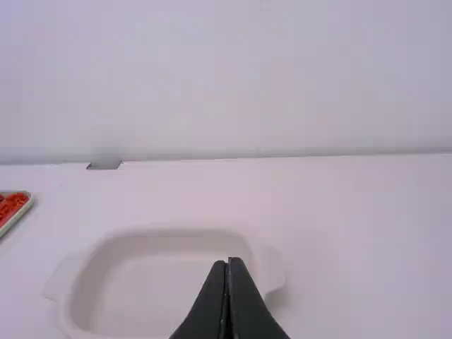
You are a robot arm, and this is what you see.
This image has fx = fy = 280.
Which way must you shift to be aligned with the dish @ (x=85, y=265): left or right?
The dish @ (x=85, y=265)? left.

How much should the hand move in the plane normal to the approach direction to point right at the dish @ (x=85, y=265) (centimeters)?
Move the gripper 15.3 centimeters to the left and 14.5 centimeters down.

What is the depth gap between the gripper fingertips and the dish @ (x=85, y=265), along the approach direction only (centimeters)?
Roughly 15.0 centimeters.

